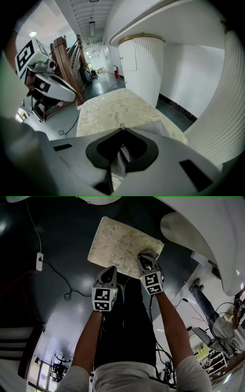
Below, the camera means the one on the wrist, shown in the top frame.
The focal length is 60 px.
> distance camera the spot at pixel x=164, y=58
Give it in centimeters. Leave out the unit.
50.5
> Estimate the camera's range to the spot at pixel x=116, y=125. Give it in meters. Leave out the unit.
0.127
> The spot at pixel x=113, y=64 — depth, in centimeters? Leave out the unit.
222.9
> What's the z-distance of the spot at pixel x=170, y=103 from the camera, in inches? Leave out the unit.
25.8
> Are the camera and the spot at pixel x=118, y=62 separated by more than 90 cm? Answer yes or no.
Yes.
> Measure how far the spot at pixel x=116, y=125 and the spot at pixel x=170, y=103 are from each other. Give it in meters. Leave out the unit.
0.836
